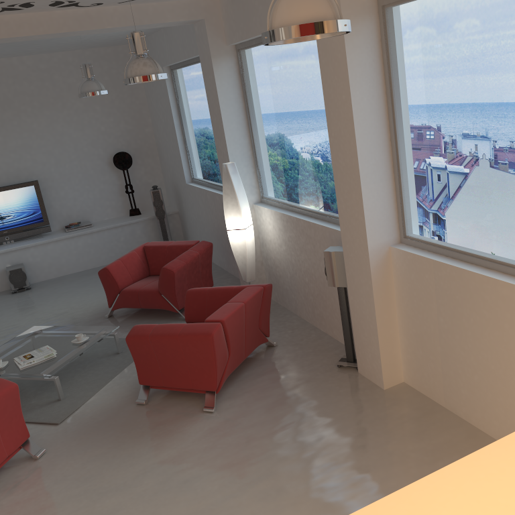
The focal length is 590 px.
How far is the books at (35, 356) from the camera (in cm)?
586.9
